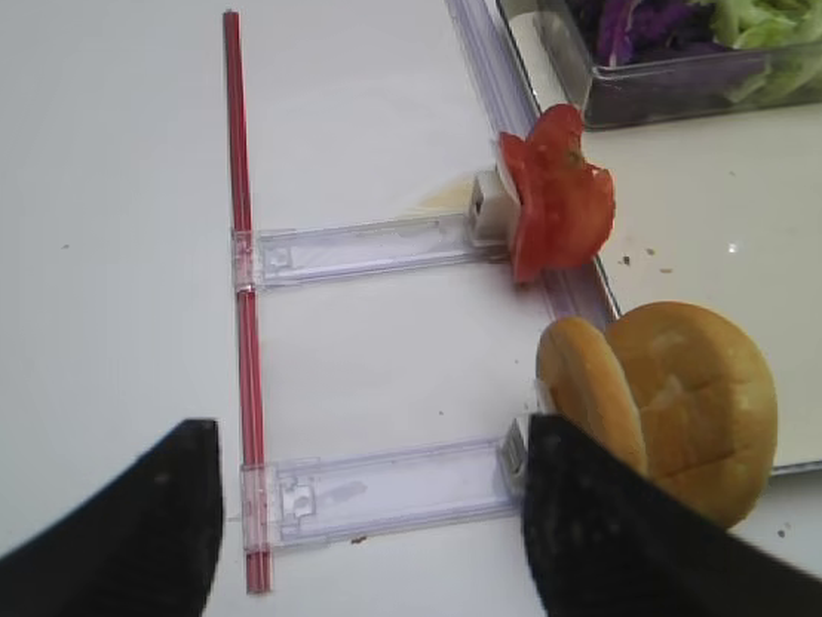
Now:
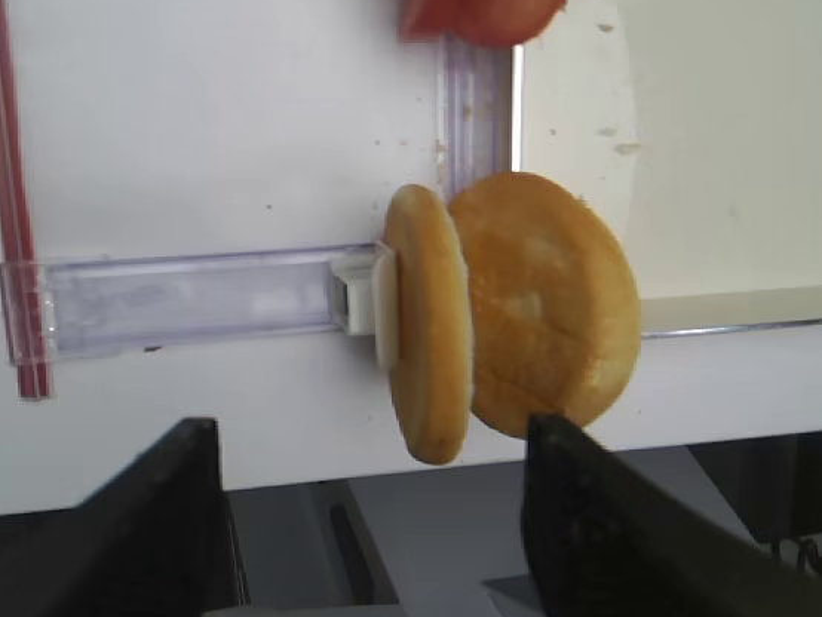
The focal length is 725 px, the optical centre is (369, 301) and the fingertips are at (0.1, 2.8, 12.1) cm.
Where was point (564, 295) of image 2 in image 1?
[692, 356]
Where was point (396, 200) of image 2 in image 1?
[544, 335]
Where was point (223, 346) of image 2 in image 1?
[416, 532]
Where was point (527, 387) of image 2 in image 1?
[699, 460]
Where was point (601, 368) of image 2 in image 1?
[746, 392]
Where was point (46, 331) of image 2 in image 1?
[271, 522]
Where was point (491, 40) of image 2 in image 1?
[576, 259]
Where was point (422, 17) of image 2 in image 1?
[526, 250]
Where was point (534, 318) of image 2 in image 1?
[678, 394]
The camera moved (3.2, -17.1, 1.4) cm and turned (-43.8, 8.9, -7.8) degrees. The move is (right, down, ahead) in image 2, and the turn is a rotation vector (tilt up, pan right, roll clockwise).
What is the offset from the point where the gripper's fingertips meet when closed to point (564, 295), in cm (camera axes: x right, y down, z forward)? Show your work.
Match in image 1: (692, 356)
Lens distortion: small
Without the rotation = (692, 356) rotated by (43.8, -8.9, 7.8) degrees = (654, -224)
Disparity in y = -224 - 295 = -519 px
Pixels from centre = -224 - 301 = -525 px
Depth = (focal length · move down - pixels from centre · move ahead) / disparity = (725 · (-17.1) - (-525) · 1.4) / (-519) = (-12397.5 - (-735)) / (-519) = -11662.5 / (-519) = 22.5 cm
Right of the camera = (x - centre x) · depth / focal length = (564 - 369) · 22.5 / 725 = 6.1 cm
Down from the camera = (y - centre y) · depth / focal length = (295 - 301) · 22.5 / 725 = -0.2 cm
From the fingertips = (right, down, depth) - fingertips = (6.1, -0.2, 22.5) - (0.1, 2.8, 12.1) = (6.0, -3.0, 10.4) cm
Between the fingers? no
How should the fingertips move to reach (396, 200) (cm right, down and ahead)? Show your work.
Match in image 1: (544, 335)
Lens distortion: small
Without the rotation = (544, 335) rotated by (43.8, -8.9, 7.8) degrees = (496, -294)
Disparity in y = -294 - 200 = -494 px
Pixels from centre = -294 - 301 = -595 px
Depth = (focal length · move down - pixels from centre · move ahead) / disparity = (725 · (-17.1) - (-595) · 1.4) / (-494) = (-12397.5 - (-833)) / (-494) = -11564.5 / (-494) = 23.4 cm
Right of the camera = (x - centre x) · depth / focal length = (396 - 369) · 23.4 / 725 = 0.9 cm
Down from the camera = (y - centre y) · depth / focal length = (200 - 301) · 23.4 / 725 = -3.3 cm
From the fingertips = (right, down, depth) - fingertips = (0.9, -3.3, 23.4) - (0.1, 2.8, 12.1) = (0.8, -6.1, 11.3) cm
Between the fingers? no
